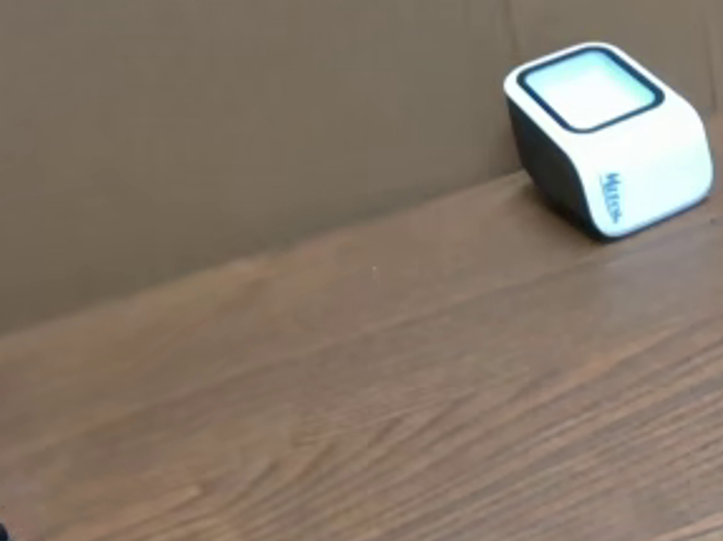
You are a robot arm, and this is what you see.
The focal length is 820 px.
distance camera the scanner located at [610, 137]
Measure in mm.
491 millimeters
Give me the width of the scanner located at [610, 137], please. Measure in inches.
4.4 inches
